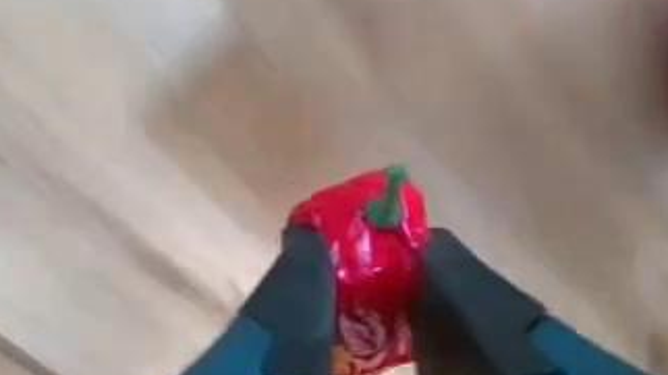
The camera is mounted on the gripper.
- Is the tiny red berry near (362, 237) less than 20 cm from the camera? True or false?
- true
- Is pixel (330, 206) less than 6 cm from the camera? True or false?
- false
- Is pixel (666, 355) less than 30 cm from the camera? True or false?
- true
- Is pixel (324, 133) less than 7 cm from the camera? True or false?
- false
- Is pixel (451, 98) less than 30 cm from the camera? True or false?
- true
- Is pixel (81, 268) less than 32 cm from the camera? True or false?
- true
